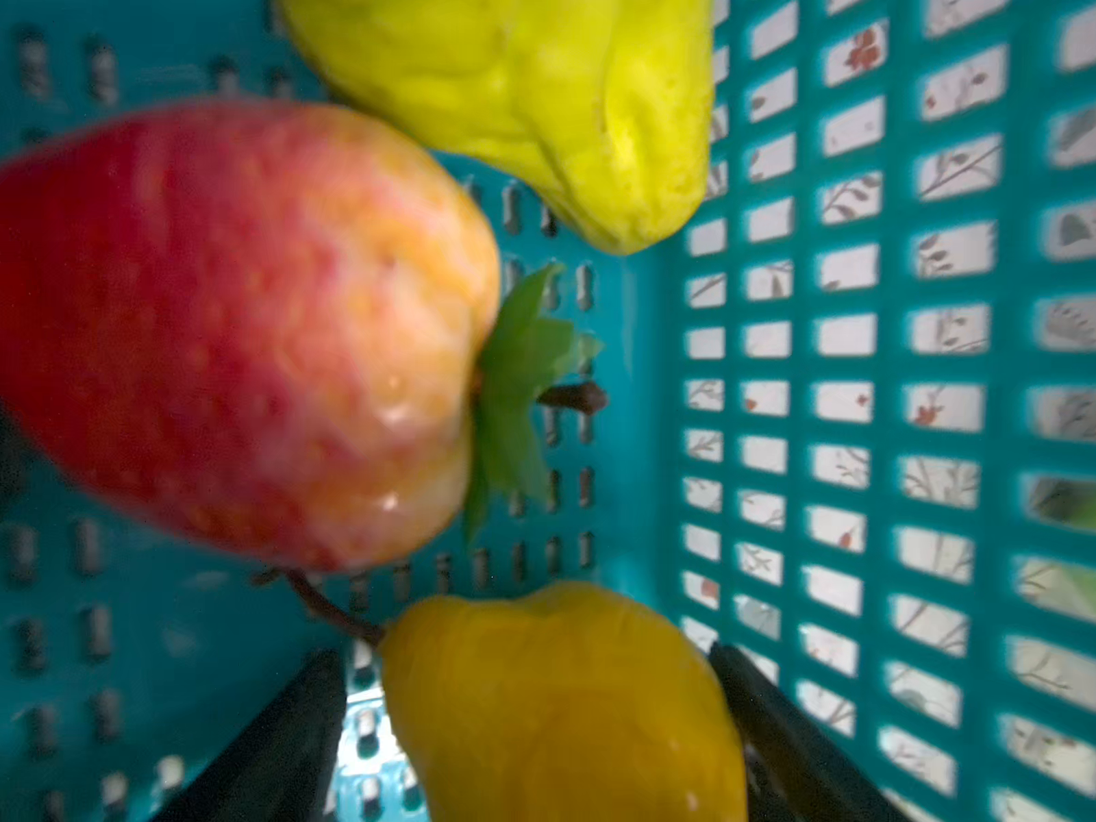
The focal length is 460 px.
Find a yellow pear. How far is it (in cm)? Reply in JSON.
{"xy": [564, 711], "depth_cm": 6.5}
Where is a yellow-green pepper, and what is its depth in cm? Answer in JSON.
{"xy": [522, 107], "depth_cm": 6.2}
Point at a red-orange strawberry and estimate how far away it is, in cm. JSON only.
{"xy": [208, 334], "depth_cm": 4.6}
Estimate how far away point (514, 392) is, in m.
0.063
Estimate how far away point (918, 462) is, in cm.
7.3
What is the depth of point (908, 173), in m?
0.070
